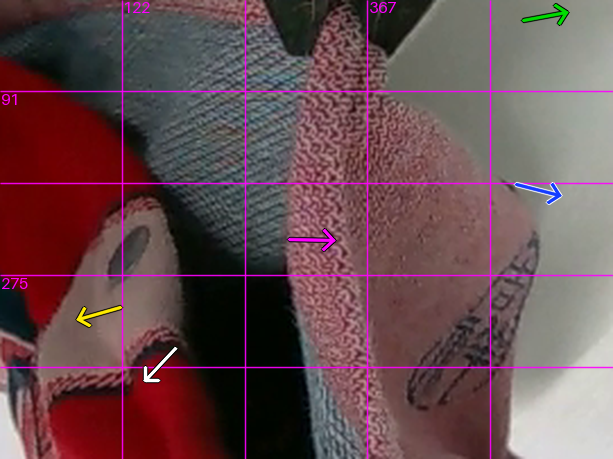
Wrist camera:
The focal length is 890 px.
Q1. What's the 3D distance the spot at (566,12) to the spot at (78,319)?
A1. 8.9 inches

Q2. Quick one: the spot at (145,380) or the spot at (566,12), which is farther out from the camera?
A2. the spot at (566,12)

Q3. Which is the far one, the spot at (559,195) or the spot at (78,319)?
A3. the spot at (559,195)

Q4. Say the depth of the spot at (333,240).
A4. 5.3 inches

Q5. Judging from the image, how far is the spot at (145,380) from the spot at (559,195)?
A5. 9.1 inches

